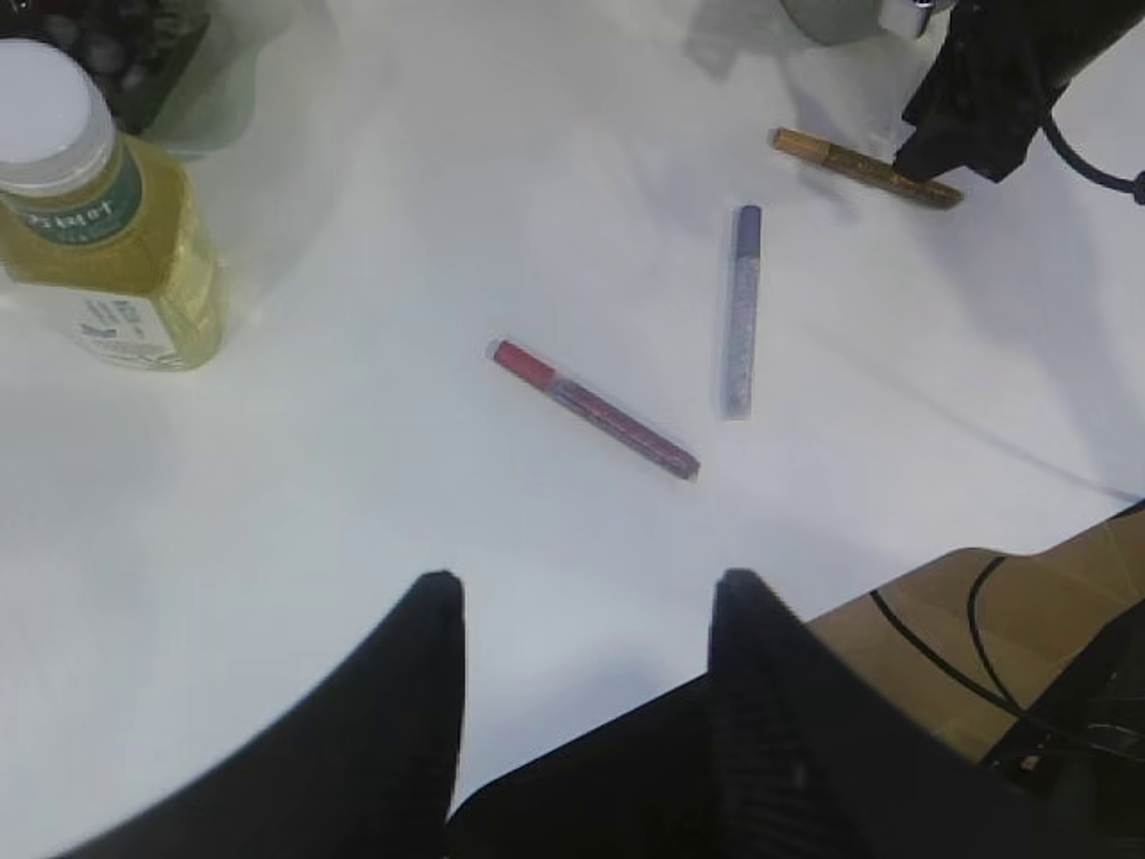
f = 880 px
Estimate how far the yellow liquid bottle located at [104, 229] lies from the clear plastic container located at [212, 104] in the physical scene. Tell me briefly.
Straight line: 159mm.
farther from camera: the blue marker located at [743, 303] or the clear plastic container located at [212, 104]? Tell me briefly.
The blue marker is more distant.
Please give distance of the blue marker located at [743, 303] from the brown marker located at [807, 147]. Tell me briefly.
The distance is about 112mm.
